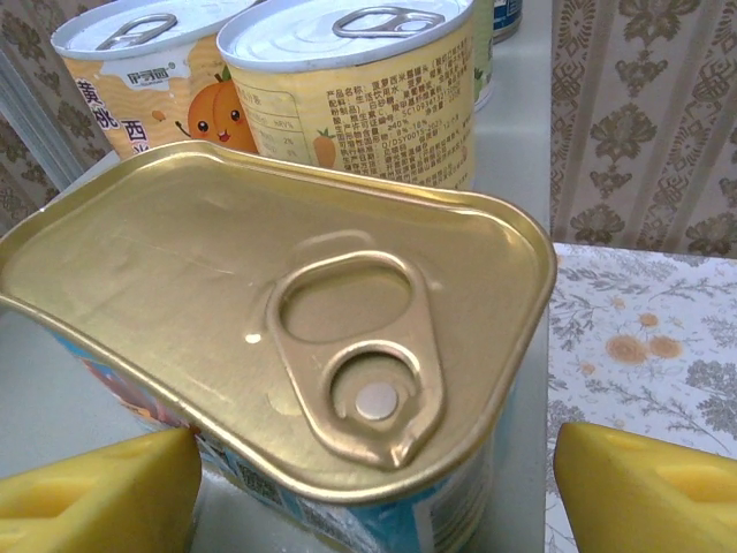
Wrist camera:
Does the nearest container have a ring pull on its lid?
Yes, it does.
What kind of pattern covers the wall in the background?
The wall has a repeating ornate, floral-style pattern in brown and beige tones.
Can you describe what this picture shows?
A gold-topped tin with rounded corners sits between two yellow gripper fingers, with round cans behind it on a grey surface and patterned wallpaper in the background.
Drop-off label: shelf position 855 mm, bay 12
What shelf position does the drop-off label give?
855 mm
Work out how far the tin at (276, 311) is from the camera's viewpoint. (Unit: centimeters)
Roughly 6.5 centimeters from the viewpoint.
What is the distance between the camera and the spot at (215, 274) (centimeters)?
7.3 centimeters.
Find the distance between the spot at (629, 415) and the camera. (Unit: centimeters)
About 44.9 centimeters from the camera.
